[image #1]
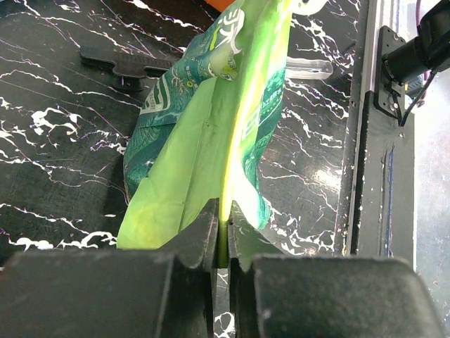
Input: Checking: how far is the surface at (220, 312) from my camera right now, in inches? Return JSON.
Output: {"value_in": 11.8}
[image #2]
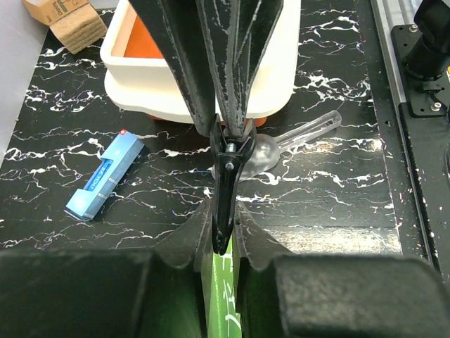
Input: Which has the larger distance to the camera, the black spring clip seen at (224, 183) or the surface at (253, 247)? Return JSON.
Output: {"value": "black spring clip seen at (224, 183)"}
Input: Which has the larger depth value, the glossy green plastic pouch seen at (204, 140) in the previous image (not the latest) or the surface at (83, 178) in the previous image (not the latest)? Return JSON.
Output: {"value": "surface at (83, 178) in the previous image (not the latest)"}
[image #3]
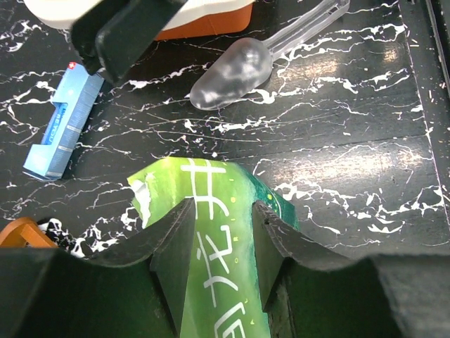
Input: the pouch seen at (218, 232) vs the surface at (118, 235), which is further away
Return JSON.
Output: {"value": "surface at (118, 235)"}
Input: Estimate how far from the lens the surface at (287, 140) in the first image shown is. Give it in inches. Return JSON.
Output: {"value_in": 15.4}
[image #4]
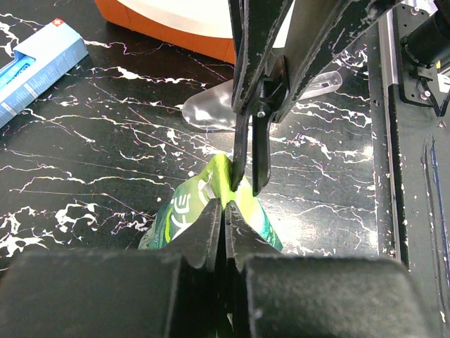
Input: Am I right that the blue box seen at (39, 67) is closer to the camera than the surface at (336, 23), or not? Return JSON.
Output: {"value": false}
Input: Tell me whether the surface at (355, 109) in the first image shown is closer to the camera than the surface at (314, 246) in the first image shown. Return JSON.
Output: {"value": false}
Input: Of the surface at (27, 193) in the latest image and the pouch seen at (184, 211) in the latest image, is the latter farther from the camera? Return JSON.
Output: {"value": false}
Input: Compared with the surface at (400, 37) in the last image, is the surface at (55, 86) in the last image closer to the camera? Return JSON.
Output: {"value": true}
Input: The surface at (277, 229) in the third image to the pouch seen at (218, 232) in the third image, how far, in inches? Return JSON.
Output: {"value_in": 3.0}
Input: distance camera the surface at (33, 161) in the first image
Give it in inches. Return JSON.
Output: {"value_in": 10.2}
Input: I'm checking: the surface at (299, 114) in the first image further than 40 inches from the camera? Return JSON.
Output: {"value": false}
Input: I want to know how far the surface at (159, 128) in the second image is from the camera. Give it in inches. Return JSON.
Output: {"value_in": 20.2}
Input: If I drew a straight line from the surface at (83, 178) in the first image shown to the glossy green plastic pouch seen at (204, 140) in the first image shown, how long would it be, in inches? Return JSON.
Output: {"value_in": 6.5}
